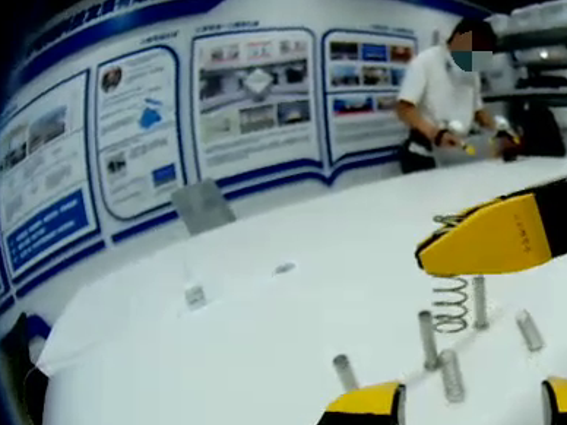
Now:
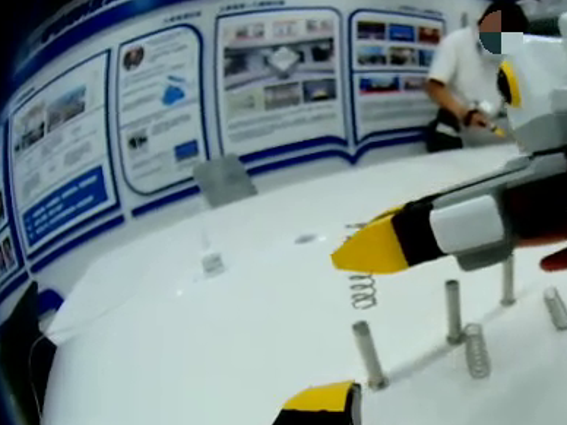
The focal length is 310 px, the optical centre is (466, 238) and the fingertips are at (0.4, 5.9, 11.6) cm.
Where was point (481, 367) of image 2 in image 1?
[458, 392]
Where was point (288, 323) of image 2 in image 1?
[275, 356]
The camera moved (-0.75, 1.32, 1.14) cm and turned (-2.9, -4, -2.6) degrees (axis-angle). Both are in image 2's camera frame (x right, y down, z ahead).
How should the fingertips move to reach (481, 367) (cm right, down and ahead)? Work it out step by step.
Match in image 1: (458, 392)
Lens distortion: too large to triangulate
Depth by eye ≈ 22.4 cm
Right of the camera ≈ 1.1 cm
Down from the camera ≈ 10.0 cm
From the fingertips = (right, down, depth) - fingertips = (1.1, 10.0, 22.4) - (0.4, 5.9, 11.6) = (0.7, 4.1, 10.8) cm
Between the fingers? no
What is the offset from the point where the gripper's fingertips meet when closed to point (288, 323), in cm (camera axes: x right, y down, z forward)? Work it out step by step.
Match in image 1: (275, 356)
Lens distortion: too large to triangulate
Depth by eye ≈ 27.6 cm
Right of the camera ≈ -18.5 cm
Down from the camera ≈ 8.9 cm
From the fingertips = (right, down, depth) - fingertips = (-18.5, 8.9, 27.6) - (0.4, 5.9, 11.6) = (-18.9, 3.0, 16.0) cm
Between the fingers? no
